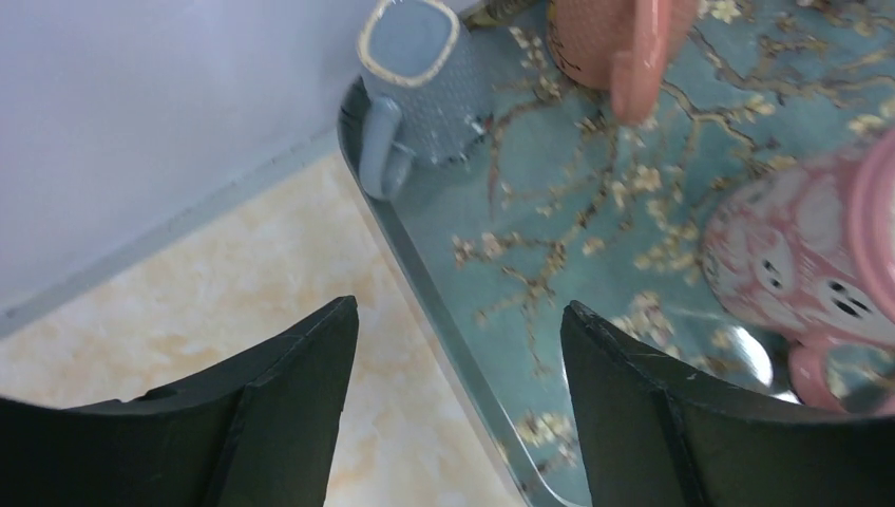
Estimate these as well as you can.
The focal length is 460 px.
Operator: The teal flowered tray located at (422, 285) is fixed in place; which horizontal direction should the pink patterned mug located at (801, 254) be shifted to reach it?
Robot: left
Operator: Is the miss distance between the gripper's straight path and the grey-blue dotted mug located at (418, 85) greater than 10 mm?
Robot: yes
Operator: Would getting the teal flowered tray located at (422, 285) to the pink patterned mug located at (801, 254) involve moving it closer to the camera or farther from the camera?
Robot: closer
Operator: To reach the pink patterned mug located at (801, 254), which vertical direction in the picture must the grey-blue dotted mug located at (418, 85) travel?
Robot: down
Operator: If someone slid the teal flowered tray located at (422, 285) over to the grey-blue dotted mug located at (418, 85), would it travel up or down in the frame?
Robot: up
